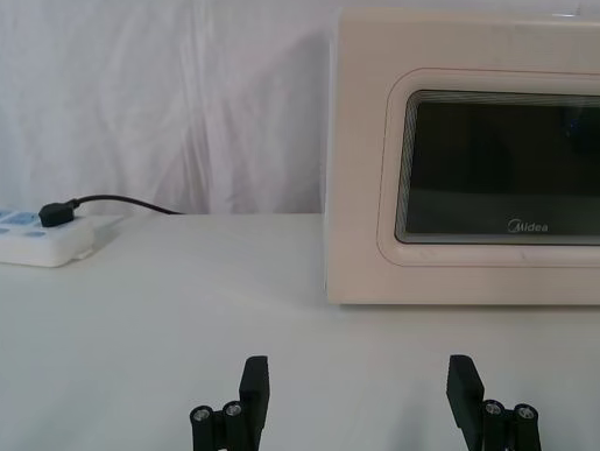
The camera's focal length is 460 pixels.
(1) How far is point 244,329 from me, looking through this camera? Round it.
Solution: 39 cm
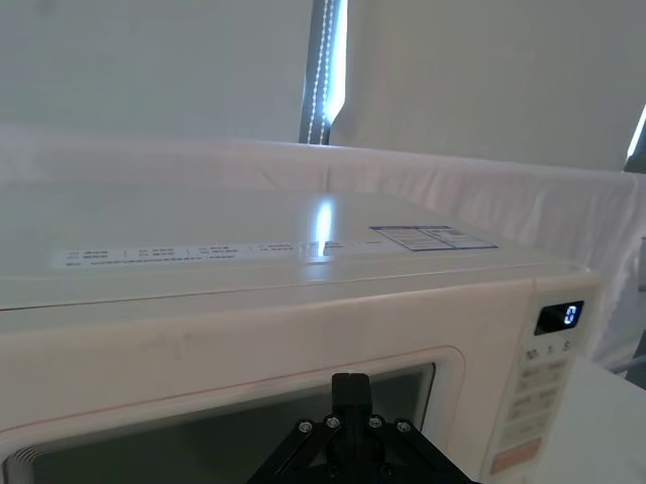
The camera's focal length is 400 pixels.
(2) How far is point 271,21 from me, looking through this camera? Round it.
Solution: 70 cm
